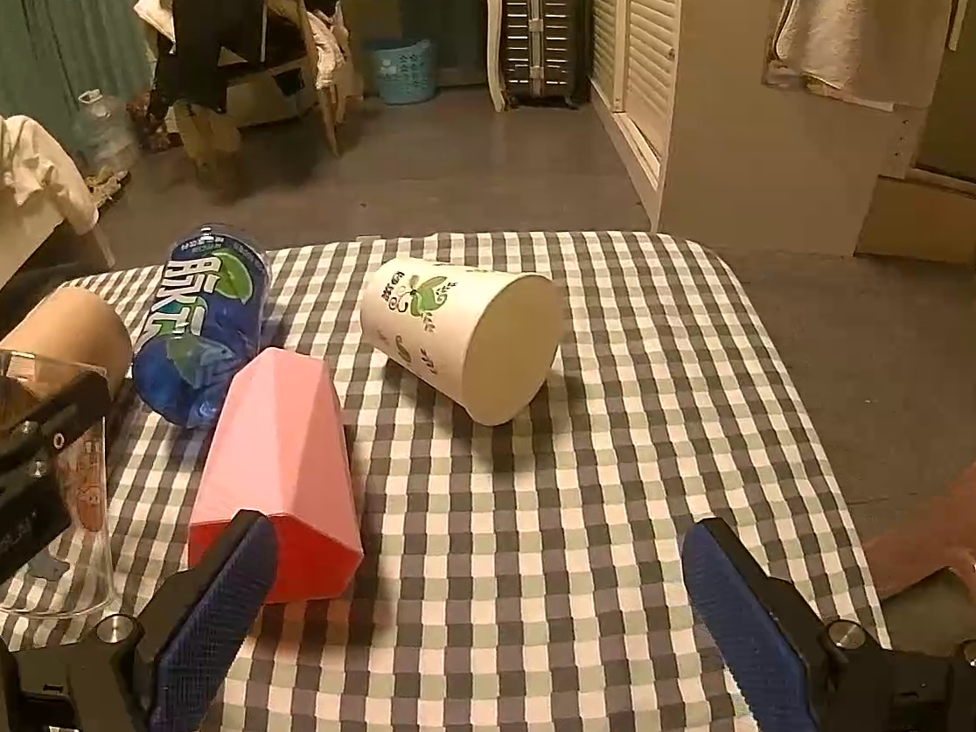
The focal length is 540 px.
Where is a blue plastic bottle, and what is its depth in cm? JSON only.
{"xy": [198, 336], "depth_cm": 22.4}
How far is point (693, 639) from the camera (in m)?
0.177
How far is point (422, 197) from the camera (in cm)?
157.8
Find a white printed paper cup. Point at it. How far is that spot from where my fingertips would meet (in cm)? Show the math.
Where the fingertips would meet: pixel (487, 517), depth ≈ 12.9 cm
White printed paper cup: pixel (475, 331), depth ≈ 21.7 cm
Ahead = object depth - fingertip depth = 21.7 - 12.9 = 8.8 cm
Right of the fingertips ≈ -0.4 cm
Down from the fingertips ≈ -5.1 cm
Distance = sqrt(ahead^2 + right^2 + down^2) = sqrt(8.8^2 + (-0.4)^2 + (-5.1)^2) = 10.2 cm
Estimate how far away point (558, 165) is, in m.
1.697
